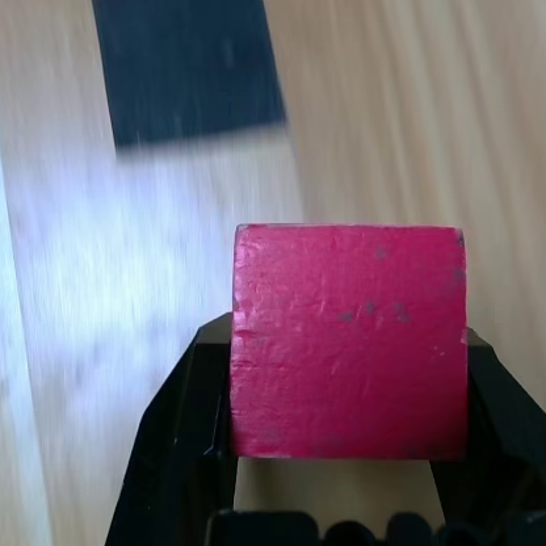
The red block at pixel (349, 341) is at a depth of 8.9cm.
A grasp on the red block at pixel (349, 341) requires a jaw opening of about 4.0cm.
